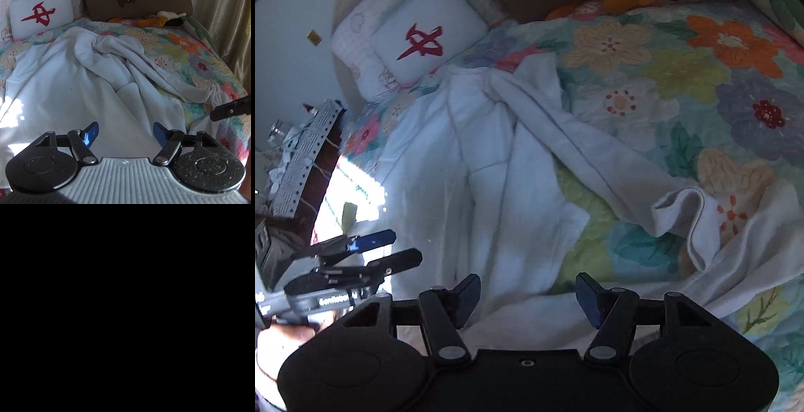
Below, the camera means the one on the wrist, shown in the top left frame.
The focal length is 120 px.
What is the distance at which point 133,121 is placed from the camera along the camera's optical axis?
0.800ft

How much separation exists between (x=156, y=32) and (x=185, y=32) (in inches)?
9.63

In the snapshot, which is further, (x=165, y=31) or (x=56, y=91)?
(x=165, y=31)

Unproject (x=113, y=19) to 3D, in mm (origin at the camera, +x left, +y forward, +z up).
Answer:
(60, 502, 400)

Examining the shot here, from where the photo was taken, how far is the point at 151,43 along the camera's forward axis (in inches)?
18.10

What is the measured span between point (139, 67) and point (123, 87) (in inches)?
3.01

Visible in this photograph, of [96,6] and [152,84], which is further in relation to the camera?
[96,6]

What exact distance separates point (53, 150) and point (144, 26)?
24.28 inches

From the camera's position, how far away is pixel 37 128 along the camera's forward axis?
209mm

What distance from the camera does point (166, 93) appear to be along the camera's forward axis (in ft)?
1.039

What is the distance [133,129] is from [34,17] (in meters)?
0.602

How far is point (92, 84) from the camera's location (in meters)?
0.295

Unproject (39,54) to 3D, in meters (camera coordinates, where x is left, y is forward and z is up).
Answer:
(0.299, 0.324, 0.161)

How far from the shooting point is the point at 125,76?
317 mm

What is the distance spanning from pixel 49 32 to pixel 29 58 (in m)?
0.164

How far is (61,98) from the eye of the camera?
10.30 inches

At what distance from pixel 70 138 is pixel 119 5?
606 millimetres

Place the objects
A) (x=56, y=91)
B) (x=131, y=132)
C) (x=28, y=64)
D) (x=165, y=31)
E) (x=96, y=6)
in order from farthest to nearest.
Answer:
(x=165, y=31) > (x=96, y=6) > (x=28, y=64) > (x=56, y=91) > (x=131, y=132)

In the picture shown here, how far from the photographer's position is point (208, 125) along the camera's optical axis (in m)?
0.259

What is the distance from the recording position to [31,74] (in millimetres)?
285

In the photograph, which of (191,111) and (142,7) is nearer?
(191,111)

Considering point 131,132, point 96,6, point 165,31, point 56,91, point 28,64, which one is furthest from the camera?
point 165,31

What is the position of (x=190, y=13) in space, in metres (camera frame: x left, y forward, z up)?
(-0.433, 0.558, 0.570)
